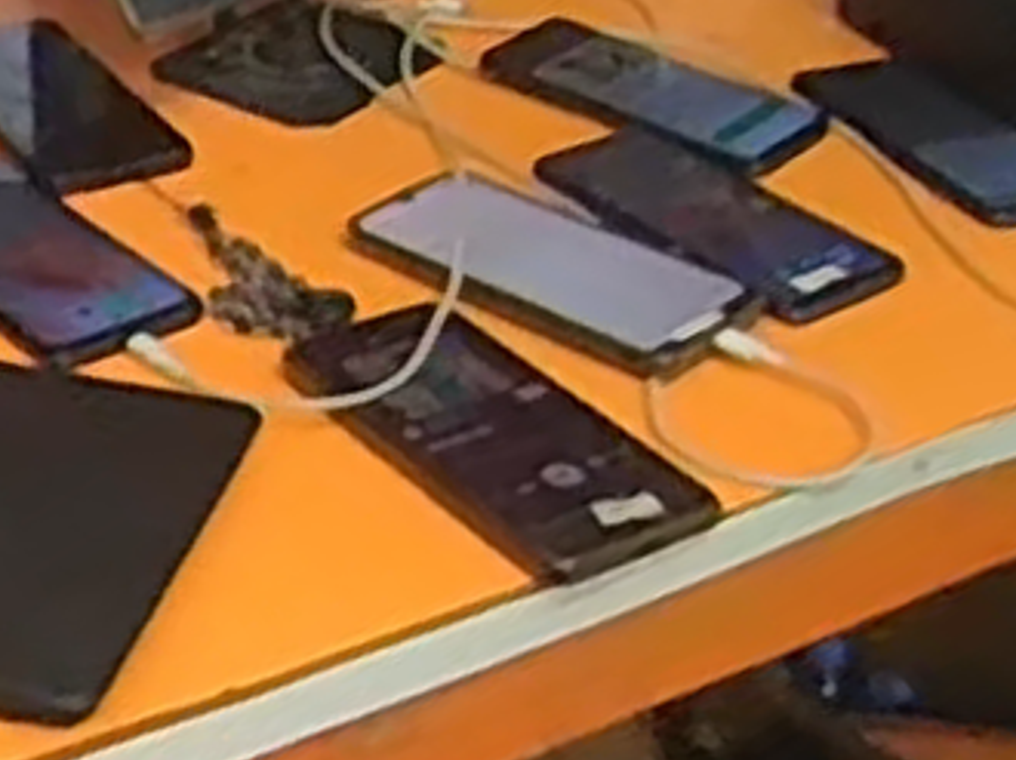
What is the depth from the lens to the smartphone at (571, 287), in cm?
87.8
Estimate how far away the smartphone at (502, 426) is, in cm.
78.1
